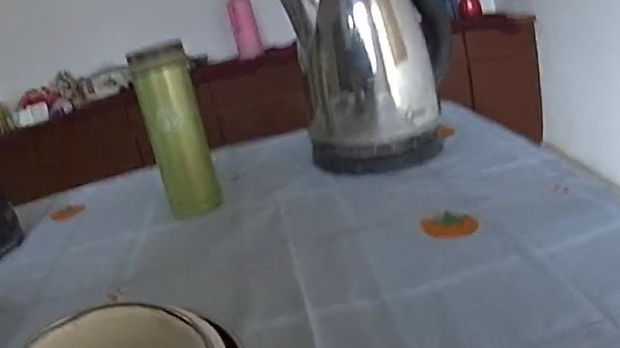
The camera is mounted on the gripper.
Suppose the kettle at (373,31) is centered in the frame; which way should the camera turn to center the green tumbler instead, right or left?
left
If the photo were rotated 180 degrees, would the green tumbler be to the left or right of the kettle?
right
